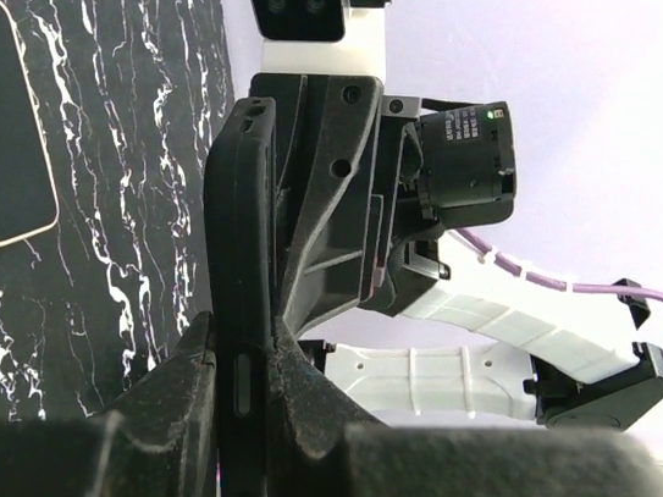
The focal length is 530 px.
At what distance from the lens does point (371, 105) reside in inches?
8.69

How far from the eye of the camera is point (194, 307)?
580 mm

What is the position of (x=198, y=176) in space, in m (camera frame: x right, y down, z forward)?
(-0.160, -0.086, 0.619)

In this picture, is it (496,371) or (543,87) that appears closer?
(496,371)

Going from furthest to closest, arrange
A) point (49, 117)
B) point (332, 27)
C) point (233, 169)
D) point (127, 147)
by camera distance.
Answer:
point (127, 147) > point (49, 117) > point (332, 27) > point (233, 169)

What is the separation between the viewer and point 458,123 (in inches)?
11.99

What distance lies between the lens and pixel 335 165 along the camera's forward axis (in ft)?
0.72

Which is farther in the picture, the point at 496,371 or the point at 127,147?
the point at 496,371

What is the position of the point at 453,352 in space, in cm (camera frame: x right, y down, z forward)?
(11.4, 9.9, 52.6)

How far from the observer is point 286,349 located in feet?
0.36

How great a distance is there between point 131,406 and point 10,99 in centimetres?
31.8

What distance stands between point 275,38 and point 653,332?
651 mm

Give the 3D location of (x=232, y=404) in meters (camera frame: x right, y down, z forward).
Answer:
(-0.021, 0.033, 0.108)

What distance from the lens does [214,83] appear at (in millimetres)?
687

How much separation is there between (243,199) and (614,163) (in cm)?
74.8

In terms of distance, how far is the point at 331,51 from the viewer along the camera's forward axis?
24.0 centimetres

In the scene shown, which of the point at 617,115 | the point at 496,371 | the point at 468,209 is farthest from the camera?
the point at 617,115

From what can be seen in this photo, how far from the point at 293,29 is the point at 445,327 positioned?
66.0cm

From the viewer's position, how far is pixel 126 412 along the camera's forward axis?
0.243ft

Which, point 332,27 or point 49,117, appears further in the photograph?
point 49,117

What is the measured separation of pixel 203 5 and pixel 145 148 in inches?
10.82

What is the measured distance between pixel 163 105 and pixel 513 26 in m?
0.46

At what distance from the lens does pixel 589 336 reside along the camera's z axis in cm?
42.3
